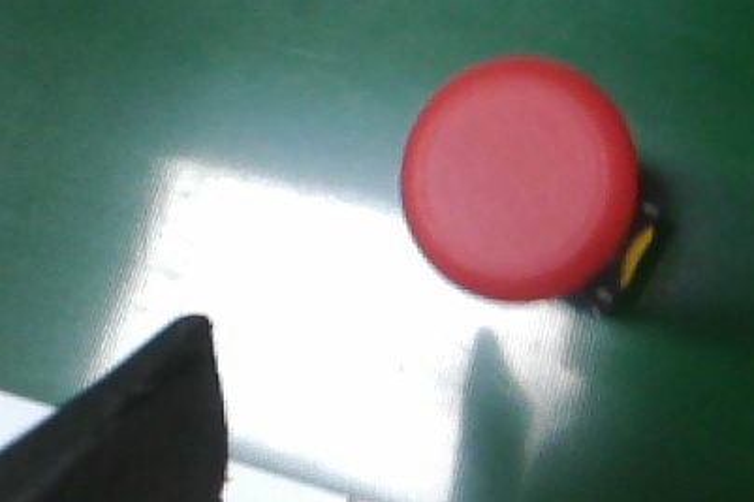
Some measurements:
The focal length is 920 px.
In the gripper's camera frame: up or down to point at the red button located at 519,172? Answer in a sentence. For pointing at the red button located at 519,172, the required shift in the wrist image is up.
How far does the camera sit from the red button located at 519,172? Give it in m. Roughly is fine. Answer in a sentence. The image puts the red button located at 519,172 at a depth of 0.13 m.
